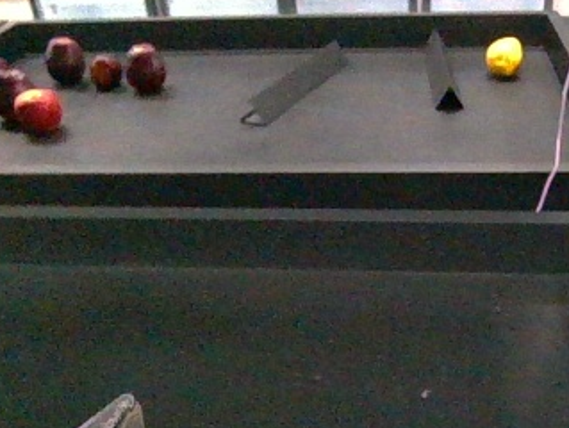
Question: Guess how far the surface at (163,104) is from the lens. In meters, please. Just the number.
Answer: 1.369

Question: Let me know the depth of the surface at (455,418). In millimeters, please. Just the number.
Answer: 618

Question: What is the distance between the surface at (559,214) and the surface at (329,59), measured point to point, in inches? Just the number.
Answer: 30.8

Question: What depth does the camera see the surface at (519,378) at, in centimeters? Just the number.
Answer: 65.2

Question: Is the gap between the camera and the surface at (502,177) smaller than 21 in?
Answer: No.

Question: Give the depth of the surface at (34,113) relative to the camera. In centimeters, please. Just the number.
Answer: 127.3

